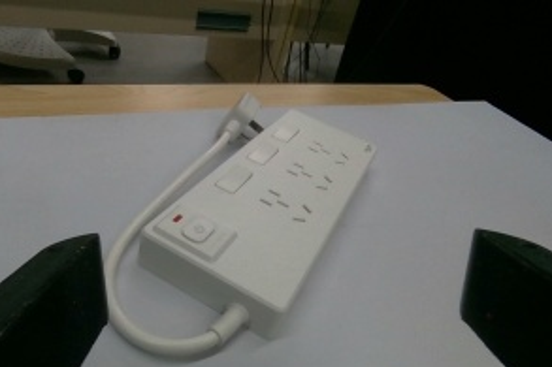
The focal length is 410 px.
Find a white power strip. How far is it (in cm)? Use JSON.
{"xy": [234, 243], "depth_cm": 22.2}
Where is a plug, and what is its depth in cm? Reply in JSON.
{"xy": [240, 117], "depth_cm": 32.8}
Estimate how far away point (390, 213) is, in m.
0.323
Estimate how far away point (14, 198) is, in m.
0.245
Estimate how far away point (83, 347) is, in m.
0.086
